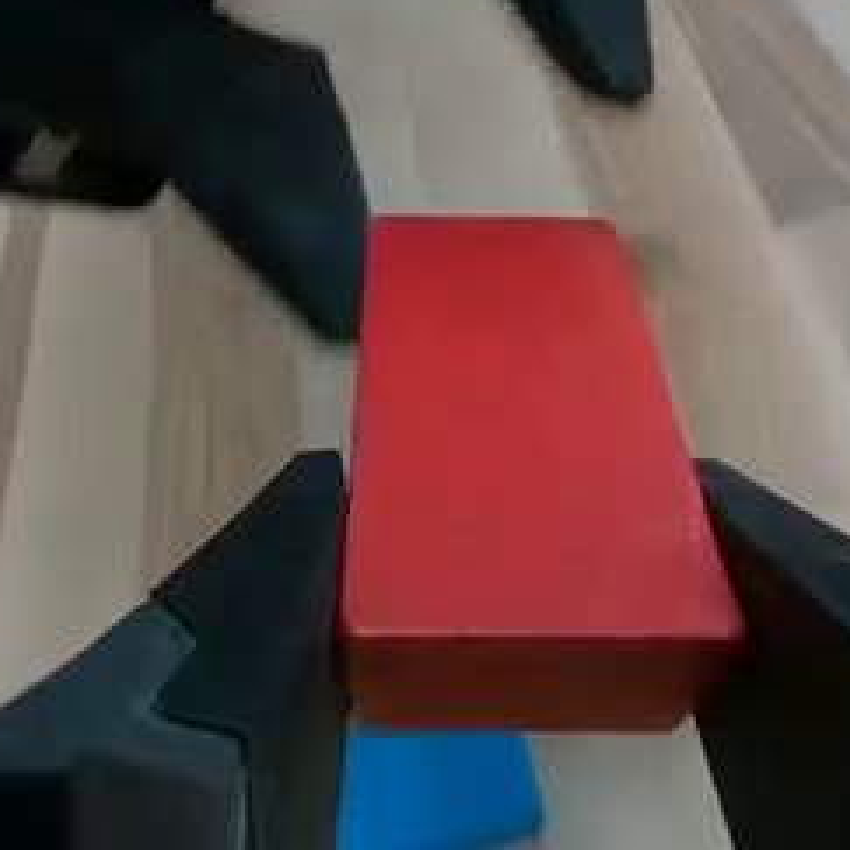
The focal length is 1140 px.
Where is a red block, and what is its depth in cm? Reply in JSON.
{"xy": [543, 617], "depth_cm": 8.4}
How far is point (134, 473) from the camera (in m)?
0.308
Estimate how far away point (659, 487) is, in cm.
9.6
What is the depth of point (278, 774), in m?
0.074
